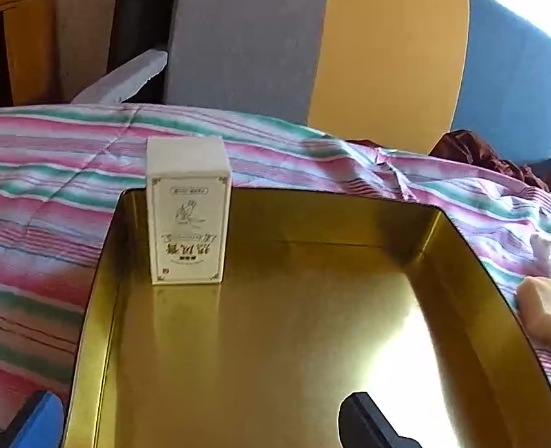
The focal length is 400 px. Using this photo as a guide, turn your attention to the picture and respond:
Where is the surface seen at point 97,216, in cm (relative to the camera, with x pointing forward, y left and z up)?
(33.5, 16.0, 0.9)

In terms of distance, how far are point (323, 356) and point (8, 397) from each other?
0.676 ft

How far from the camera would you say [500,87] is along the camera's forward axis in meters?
0.92

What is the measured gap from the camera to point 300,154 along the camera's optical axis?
19.42 inches

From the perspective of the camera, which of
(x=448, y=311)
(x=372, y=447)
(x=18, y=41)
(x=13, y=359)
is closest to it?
(x=372, y=447)

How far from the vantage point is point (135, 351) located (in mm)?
229

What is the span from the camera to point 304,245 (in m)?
0.34

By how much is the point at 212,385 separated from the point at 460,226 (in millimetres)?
346

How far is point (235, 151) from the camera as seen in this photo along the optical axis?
1.535 ft

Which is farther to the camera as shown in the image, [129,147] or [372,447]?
[129,147]

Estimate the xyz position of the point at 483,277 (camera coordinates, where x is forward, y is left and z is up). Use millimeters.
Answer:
(277, -164, -35)

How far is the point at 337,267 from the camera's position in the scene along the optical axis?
1.081 ft

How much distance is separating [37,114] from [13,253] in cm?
31.7

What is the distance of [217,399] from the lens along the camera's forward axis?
214 millimetres

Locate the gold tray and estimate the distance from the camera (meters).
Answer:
[493,297], 0.264 meters

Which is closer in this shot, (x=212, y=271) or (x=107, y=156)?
(x=212, y=271)

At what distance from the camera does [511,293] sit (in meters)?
0.35

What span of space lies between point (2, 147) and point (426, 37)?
0.96 metres
